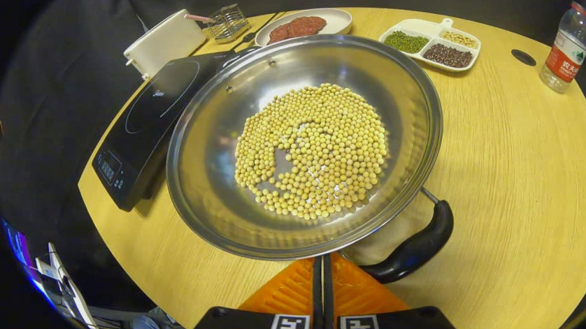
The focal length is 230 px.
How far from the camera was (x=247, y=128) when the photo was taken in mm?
241

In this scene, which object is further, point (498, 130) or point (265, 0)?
point (265, 0)

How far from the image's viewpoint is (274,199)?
0.200 m

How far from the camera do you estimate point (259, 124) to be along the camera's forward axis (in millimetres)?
239

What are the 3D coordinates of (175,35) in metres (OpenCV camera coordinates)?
(-0.344, -0.394, 0.463)

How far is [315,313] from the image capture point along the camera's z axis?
3.01 inches

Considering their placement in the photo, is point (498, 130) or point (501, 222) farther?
point (498, 130)

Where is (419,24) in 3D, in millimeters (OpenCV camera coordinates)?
(226, -300, 291)

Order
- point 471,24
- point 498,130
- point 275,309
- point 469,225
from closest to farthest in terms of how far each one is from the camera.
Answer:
point 275,309
point 469,225
point 498,130
point 471,24

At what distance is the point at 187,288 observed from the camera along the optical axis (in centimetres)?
21.6

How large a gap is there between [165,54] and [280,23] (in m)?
0.324

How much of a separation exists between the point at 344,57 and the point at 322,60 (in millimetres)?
25

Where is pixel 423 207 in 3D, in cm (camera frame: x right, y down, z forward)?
(11.9, 4.6, 17.9)

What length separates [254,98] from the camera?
248 millimetres

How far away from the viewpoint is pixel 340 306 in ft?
0.266

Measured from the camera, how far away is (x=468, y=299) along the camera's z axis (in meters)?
0.117

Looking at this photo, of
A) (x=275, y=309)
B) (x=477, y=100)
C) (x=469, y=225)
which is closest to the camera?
(x=275, y=309)

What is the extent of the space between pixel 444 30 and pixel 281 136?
1.229 feet

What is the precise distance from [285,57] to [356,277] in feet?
0.806

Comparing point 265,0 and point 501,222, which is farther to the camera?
point 265,0

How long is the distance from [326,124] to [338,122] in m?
0.011

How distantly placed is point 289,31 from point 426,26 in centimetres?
26.9

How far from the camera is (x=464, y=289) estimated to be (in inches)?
4.89
